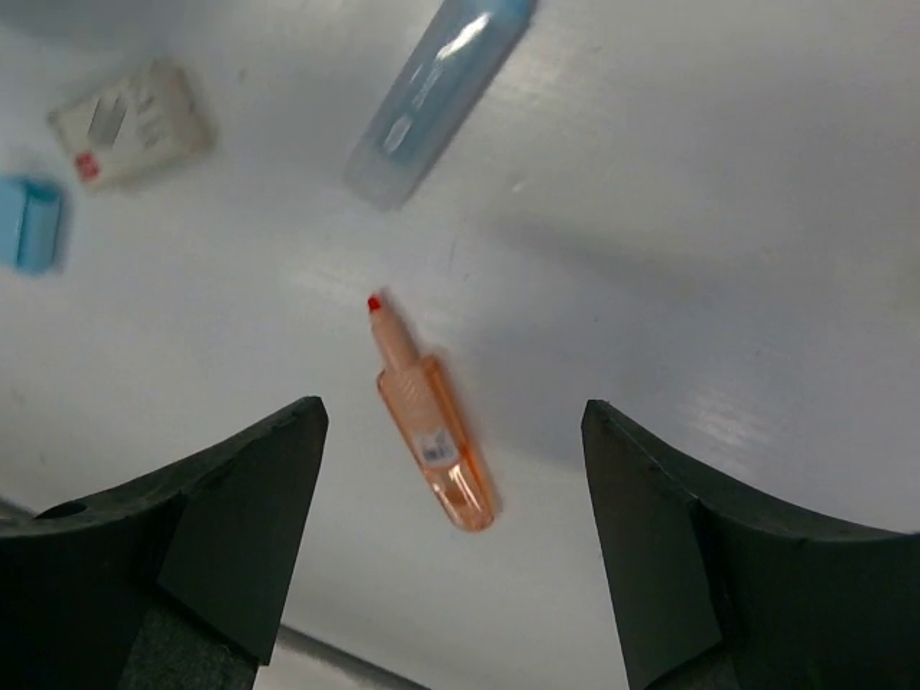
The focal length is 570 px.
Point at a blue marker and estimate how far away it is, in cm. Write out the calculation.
Pixel: (439, 92)
Opposite edges: (403, 68), (467, 111)
Size in pixels = sqrt((467 - 403)**2 + (111 - 68)**2) = 77 px
Real size ~ 2.5 cm
Distance = focal length * real size / size in pixels = 570 * 2.5 / 77 = 18.5 cm
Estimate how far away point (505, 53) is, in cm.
18.3
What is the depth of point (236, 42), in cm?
20.0
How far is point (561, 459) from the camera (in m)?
0.237
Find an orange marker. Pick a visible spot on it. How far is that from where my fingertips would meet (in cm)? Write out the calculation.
Where the fingertips would meet: at (450, 413), depth ~ 14.9 cm
Orange marker: at (431, 431), depth ~ 23.1 cm
Forward = object depth - fingertip depth = 23.1 - 14.9 = 8.2 cm
Right of the fingertips ~ -1.1 cm
Down from the fingertips ~ 1.8 cm
Distance = sqrt(forward**2 + right**2 + down**2) = sqrt(8.2**2 + (-1.1)**2 + 1.8**2) = 8.5 cm
